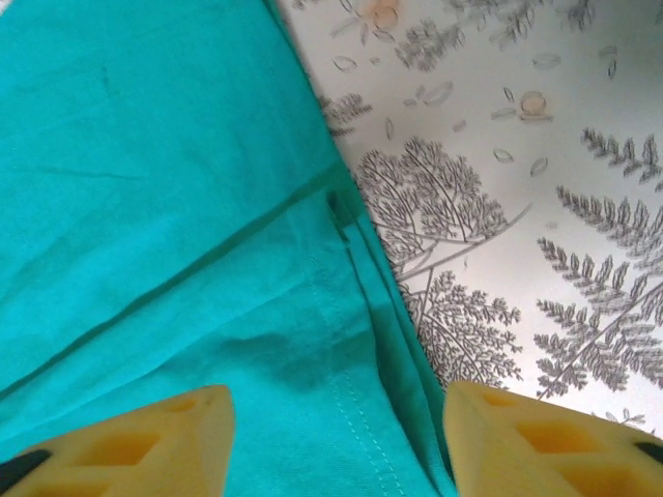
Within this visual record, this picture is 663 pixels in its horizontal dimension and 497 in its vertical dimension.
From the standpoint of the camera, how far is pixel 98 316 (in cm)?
19.6

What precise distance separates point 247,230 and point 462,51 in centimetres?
10.7

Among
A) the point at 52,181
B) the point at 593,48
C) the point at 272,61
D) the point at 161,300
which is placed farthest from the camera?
the point at 52,181

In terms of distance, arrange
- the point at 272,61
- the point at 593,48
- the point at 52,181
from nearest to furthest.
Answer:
the point at 593,48, the point at 272,61, the point at 52,181

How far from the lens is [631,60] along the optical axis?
127 mm

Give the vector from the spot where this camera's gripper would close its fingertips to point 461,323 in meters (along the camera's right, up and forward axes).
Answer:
(0.045, 0.008, 0.052)

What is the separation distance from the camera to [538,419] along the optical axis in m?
0.07

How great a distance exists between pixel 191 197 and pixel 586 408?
0.17 metres

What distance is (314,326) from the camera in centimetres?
16.3

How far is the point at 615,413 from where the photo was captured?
0.13 m

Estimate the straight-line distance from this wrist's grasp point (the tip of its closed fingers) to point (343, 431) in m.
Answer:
0.08

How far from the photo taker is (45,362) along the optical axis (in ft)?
0.68

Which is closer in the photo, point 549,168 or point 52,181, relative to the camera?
point 549,168

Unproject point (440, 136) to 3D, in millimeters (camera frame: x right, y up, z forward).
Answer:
(38, 41, 146)

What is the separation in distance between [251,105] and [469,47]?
8.7 centimetres

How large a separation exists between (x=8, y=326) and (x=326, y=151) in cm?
20.1

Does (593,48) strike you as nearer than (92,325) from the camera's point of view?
Yes

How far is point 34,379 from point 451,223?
0.719ft

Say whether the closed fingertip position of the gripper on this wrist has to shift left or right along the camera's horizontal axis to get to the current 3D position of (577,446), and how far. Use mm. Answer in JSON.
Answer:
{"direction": "right", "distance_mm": 39}

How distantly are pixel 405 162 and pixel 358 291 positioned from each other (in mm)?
52

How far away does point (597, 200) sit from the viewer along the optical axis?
0.13 m

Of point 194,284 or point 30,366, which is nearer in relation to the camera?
point 194,284

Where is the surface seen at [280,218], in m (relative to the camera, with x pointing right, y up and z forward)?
(-0.022, 0.012, 0.165)

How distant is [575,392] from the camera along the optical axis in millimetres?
135

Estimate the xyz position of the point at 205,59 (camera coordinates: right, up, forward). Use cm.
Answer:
(-5.6, 8.1, 17.3)

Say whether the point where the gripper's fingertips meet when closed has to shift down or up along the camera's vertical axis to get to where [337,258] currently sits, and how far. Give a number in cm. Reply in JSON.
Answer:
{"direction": "up", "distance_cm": 3.2}

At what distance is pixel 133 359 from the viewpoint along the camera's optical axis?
0.19m
